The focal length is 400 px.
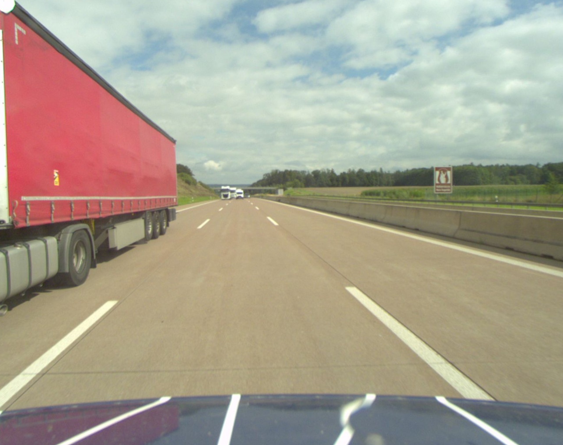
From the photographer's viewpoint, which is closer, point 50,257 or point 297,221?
point 50,257

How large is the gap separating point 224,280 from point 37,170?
3792 mm

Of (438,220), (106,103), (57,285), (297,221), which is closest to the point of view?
(57,285)

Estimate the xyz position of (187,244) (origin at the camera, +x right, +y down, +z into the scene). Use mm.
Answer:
(-3169, 699, 12806)

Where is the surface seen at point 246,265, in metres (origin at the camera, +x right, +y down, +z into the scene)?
(-0.84, 0.95, 8.99)

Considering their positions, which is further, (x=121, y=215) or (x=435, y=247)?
(x=435, y=247)

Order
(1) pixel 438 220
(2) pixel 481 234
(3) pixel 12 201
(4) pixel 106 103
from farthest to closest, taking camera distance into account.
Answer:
(1) pixel 438 220 > (2) pixel 481 234 > (4) pixel 106 103 > (3) pixel 12 201

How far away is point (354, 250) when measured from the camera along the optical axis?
440 inches

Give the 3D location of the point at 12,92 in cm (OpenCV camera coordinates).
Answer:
(-337, -162, 452)

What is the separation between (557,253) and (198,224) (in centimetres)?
1536

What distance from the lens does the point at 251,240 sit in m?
13.6

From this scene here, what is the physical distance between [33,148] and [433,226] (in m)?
12.2

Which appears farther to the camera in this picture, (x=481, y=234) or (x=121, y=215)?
(x=481, y=234)

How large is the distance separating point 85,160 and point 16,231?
2484 millimetres

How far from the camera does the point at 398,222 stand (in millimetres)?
16677

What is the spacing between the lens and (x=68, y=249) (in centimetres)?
614

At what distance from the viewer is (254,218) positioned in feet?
78.4

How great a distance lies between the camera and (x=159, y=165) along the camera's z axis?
13.5 metres

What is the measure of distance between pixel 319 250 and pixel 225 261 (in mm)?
2859

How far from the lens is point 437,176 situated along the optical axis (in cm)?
5646

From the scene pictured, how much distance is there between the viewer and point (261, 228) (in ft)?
57.8

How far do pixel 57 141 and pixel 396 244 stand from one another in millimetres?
9389

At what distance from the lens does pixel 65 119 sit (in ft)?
20.1
